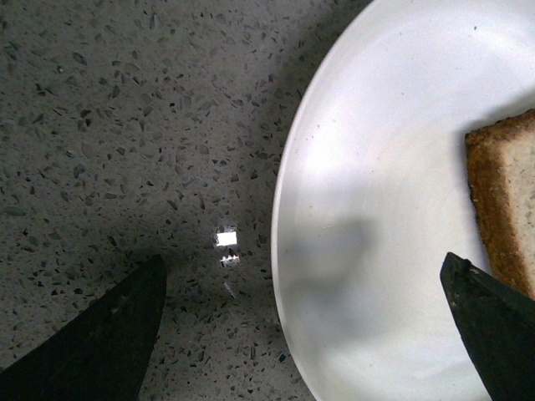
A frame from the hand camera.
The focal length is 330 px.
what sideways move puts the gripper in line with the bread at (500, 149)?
Right: 74 mm.
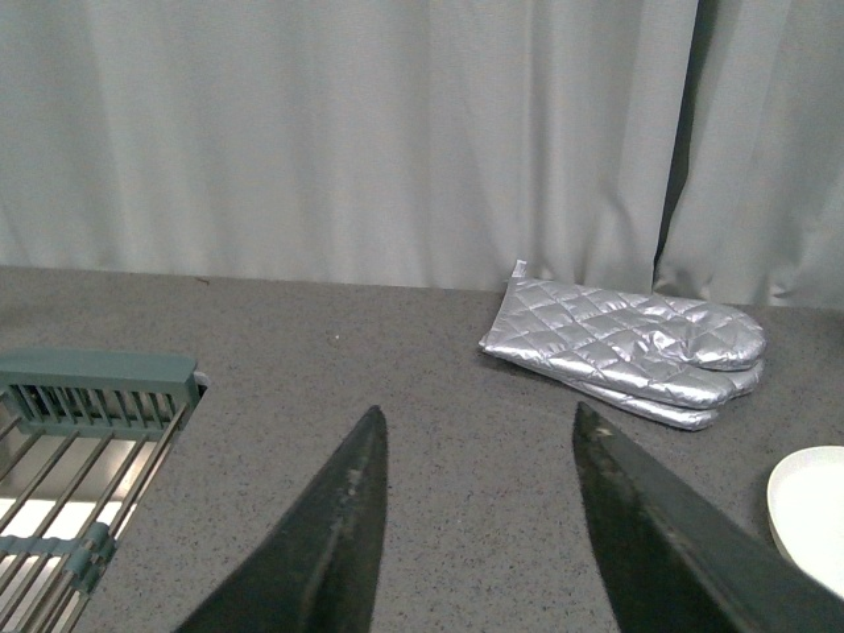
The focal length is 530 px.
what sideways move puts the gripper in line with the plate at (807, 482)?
Right: 299 mm.
